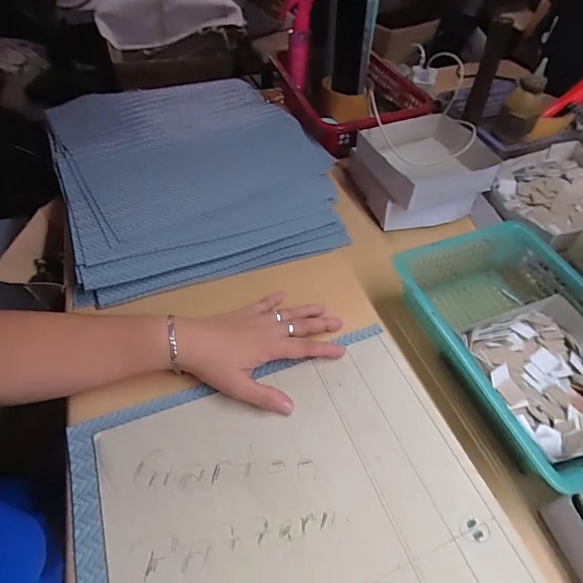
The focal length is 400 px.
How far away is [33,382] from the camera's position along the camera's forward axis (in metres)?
0.347

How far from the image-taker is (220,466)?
0.341 metres

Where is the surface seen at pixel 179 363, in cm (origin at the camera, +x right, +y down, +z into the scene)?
(-10.3, 6.6, 36.6)

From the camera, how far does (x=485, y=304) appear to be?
1.497 ft

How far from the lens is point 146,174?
0.533 metres

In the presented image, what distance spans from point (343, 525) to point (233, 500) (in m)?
0.090

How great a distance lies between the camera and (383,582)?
0.292 m

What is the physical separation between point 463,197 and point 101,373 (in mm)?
457

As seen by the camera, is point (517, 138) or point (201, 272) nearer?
point (201, 272)

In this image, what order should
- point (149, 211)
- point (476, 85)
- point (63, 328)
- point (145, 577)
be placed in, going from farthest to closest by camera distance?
point (476, 85), point (149, 211), point (63, 328), point (145, 577)

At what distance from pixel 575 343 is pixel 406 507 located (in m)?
0.241

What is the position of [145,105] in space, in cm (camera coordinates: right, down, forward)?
(-23.3, -29.6, 63.4)

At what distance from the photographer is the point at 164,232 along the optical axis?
46.4cm

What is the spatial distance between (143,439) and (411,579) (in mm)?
239

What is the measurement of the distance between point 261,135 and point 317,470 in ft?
1.532

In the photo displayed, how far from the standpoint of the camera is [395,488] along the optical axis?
333 millimetres

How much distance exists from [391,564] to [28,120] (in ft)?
4.452

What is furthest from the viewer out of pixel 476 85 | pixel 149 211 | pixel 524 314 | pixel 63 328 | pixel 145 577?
pixel 476 85

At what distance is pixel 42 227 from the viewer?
54.5 centimetres

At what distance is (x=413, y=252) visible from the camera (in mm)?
428

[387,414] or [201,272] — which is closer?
[387,414]

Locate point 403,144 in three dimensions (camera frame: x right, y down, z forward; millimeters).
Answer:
(159, -208, 565)

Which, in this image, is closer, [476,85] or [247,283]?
[247,283]
